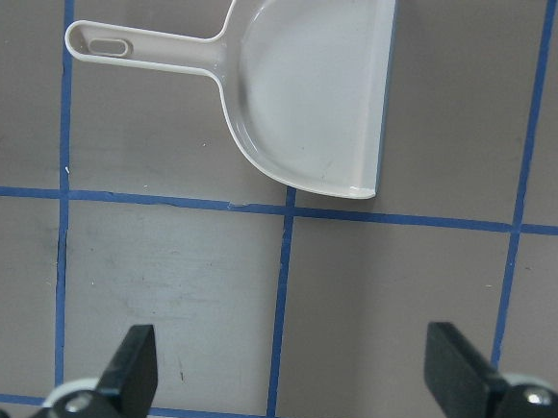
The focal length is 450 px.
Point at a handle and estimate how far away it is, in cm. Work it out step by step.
Position in the image: (94, 42)
Opposite edges: (66, 35), (223, 57)
Size in the image = sqrt((223 - 66)^2 + (57 - 35)^2) = 159 px
Real size: about 15.9 cm
Depth = focal length * real size / size in the image = 450 * 15.9 / 159 = 45.0 cm
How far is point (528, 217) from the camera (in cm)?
47.1
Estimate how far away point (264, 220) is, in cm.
47.7
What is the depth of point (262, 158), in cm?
46.4
